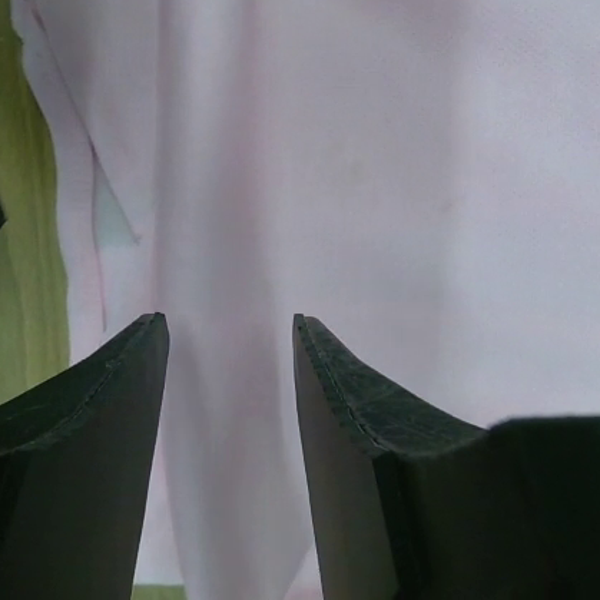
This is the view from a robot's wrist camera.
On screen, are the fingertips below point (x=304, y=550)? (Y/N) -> N.
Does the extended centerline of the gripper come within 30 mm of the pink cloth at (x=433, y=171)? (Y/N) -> N
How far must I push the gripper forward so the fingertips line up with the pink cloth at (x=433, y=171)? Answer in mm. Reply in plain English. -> Only counting the approach direction, the pink cloth at (x=433, y=171) is forward of the fingertip plane by 66 mm.
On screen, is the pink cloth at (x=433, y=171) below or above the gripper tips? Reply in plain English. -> The pink cloth at (x=433, y=171) appears above the gripper tips in the photo.
